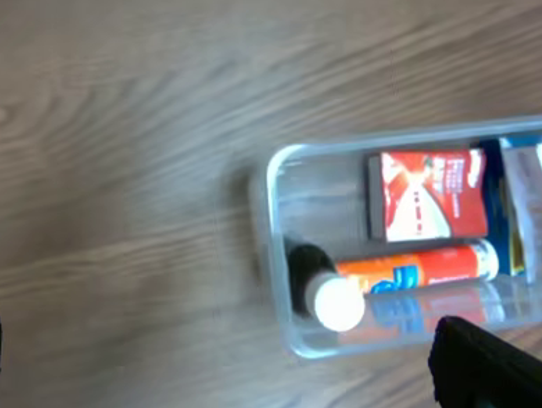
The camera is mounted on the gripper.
end effector to the container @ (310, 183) axial ... 26.7 centimeters
the container sideways correction ... right 8.0 centimeters
